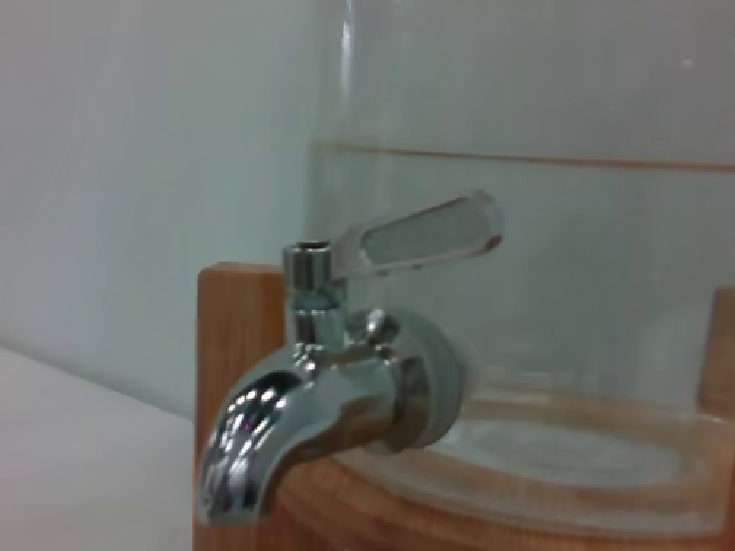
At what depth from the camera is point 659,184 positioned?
21.7 centimetres

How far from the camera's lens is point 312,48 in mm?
465

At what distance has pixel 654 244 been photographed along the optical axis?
218 millimetres

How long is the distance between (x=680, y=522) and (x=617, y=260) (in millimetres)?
64

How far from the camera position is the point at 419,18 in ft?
0.769

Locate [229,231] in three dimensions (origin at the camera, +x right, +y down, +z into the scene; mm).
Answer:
(-82, -26, 523)

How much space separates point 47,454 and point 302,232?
20.5cm

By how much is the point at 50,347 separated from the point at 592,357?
52.6cm

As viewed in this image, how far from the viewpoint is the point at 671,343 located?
21.9 cm

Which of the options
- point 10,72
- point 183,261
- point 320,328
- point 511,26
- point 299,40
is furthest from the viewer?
point 10,72

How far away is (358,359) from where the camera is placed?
0.190 m

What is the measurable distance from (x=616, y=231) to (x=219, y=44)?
0.340 m

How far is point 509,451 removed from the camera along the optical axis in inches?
8.31

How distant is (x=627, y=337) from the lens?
0.220 meters

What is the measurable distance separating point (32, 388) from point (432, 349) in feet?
1.705

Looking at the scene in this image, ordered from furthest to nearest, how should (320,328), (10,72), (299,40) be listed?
(10,72)
(299,40)
(320,328)

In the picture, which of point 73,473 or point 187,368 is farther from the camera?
point 187,368

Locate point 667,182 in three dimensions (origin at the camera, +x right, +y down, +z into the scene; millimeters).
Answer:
(73, -22, 217)

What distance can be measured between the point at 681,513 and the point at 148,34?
1.455ft

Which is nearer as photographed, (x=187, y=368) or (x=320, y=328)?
(x=320, y=328)

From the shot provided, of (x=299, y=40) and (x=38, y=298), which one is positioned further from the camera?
(x=38, y=298)

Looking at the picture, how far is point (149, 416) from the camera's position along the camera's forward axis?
594 mm

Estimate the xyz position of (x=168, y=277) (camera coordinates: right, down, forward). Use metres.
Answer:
(-0.127, 0.001, 0.564)
